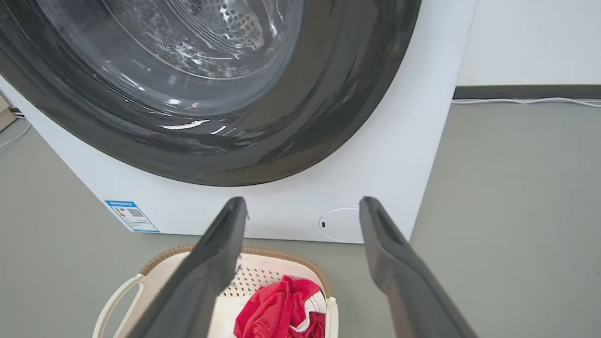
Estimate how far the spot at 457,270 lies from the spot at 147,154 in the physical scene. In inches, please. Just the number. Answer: 20.9
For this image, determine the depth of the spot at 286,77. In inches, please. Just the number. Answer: 11.0
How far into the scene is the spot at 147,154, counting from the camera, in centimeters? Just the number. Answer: 38.8
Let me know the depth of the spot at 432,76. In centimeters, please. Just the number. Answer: 27.8
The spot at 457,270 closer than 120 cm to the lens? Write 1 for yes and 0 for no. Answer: 1
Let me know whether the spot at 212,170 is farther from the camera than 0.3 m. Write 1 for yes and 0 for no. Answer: 1
